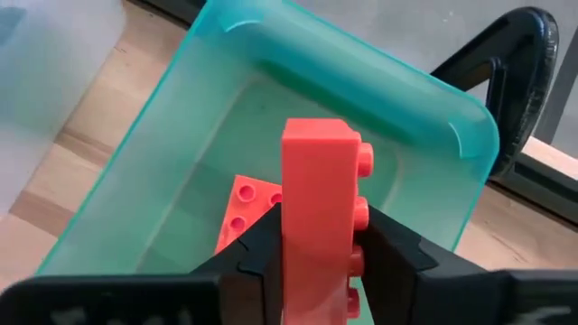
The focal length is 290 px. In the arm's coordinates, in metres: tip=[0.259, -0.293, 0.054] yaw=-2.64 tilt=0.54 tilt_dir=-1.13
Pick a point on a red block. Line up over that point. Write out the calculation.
Red block: pixel (326, 154)
Spot straight below the gripper: (322, 212)
Error right in the picture ≈ -0.003 m
Error up in the picture ≈ 0.014 m
Picture right, in the arm's axes = (cos(yaw), sin(yaw)) = (cos(-2.64), sin(-2.64)) = (-0.877, -0.481)
Picture up, in the arm's axes = (-sin(yaw), cos(yaw)) = (0.481, -0.877)
Move = error right × picture right + error up × picture up = -0.003 × (-0.877, -0.481) + 0.014 × (0.481, -0.877) = (0.009, -0.011) m
Goal = tip + move = (0.259, -0.293) + (0.009, -0.011) = (0.268, -0.304) m
Distance to move = √(0.009² + (-0.011)²) = 0.014 m
Already lined up (within 0.02 m)? 0.014 < 0.02, so yes
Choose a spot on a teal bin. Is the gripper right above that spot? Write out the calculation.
Teal bin: pixel (267, 67)
Spot straight below the gripper: (322, 212)
Error right in the picture ≈ -0.025 m
Error up in the picture ≈ 0.084 m
Picture right, in the arm's axes = (cos(yaw), sin(yaw)) = (cos(-2.64), sin(-2.64)) = (-0.877, -0.481)
Picture up, in the arm's axes = (-sin(yaw), cos(yaw)) = (0.481, -0.877)
Move = error right × picture right + error up × picture up = -0.025 × (-0.877, -0.481) + 0.084 × (0.481, -0.877) = (0.062, -0.062) m
Goal = tip + move = (0.259, -0.293) + (0.062, -0.062) = (0.321, -0.355) m
Distance to move = √(0.062² + (-0.062)²) = 0.088 m
Lined up (within 0.02 m)? 0.088 ≥ 0.02, so no
